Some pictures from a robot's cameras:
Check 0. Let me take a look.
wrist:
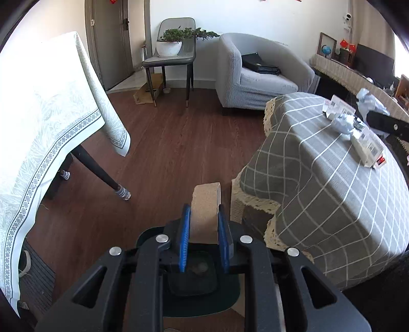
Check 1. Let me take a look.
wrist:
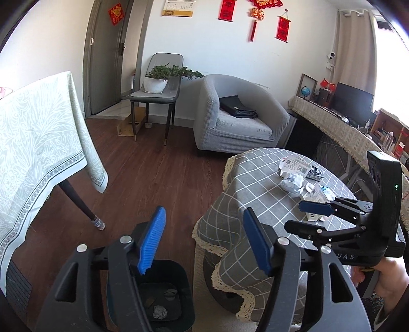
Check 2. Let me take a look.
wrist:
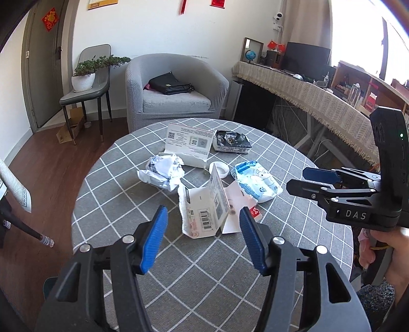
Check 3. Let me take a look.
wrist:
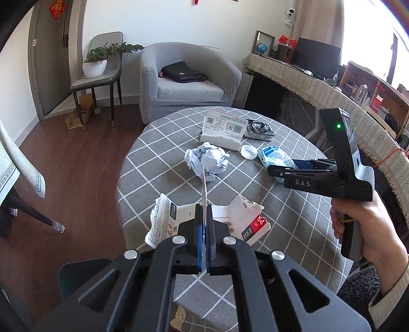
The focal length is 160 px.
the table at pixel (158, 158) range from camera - 23.5 cm.
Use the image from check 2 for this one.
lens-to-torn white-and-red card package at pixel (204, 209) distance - 19.4 cm.
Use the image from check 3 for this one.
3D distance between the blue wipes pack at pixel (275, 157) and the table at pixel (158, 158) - 20.1 cm.
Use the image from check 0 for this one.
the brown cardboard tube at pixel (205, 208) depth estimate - 11.7 cm.
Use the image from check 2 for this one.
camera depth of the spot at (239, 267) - 14.2 cm.
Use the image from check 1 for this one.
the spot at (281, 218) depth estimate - 25.6 cm.
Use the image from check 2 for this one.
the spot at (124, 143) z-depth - 26.5 cm.
